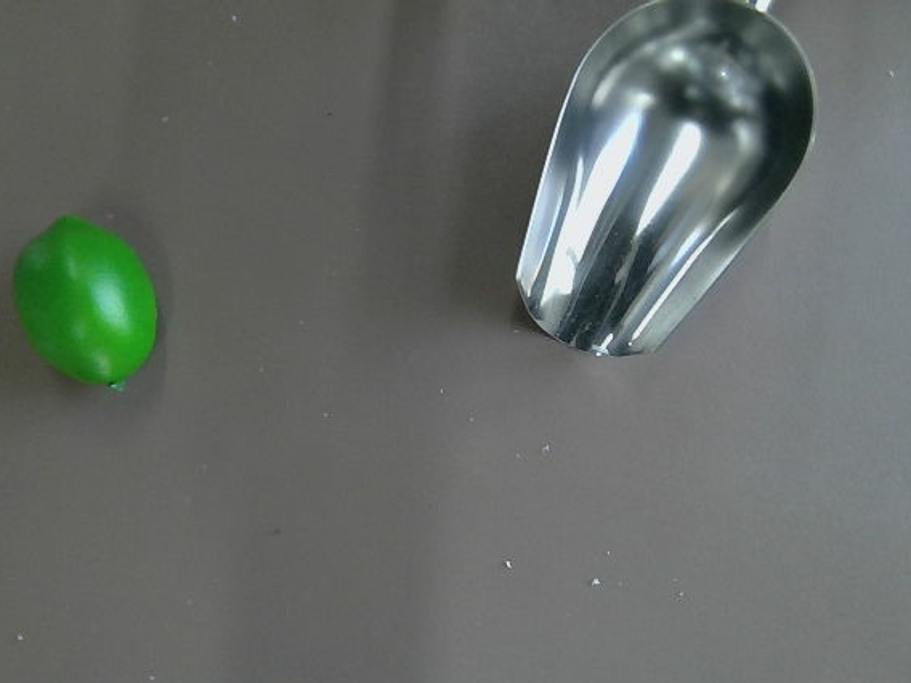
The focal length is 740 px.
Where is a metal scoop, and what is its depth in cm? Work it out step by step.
Location: (684, 132)
Endpoints: (558, 119), (761, 220)
Apparent span = √((761 - 558)² + (220 - 119)²) = 227 px
Real span ≈ 9.2 cm
Depth = focal length · real span / apparent span = 740 · 9.2 / 227 = 30.0 cm
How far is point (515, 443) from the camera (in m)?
0.334
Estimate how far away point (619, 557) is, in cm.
33.0
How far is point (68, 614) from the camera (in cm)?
34.3
